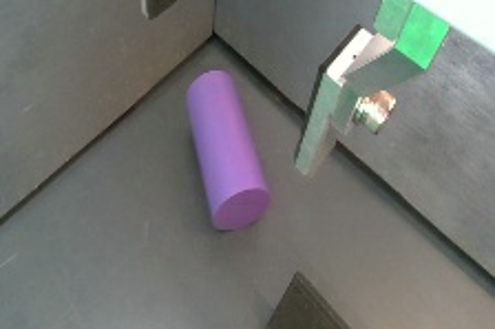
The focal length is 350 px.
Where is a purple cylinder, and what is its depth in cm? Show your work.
Position in the image: (233, 175)
Edge pixels: (199, 156), (252, 143)
Span in pixels = √((252 - 199)² + (156 - 143)²) = 55 px
Actual span ≈ 4.6 cm
Distance = focal length · actual span / span in pixels = 350 · 4.6 / 55 = 29.3 cm
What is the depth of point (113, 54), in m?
0.34
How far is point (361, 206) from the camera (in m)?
0.31
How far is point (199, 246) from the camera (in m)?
0.30
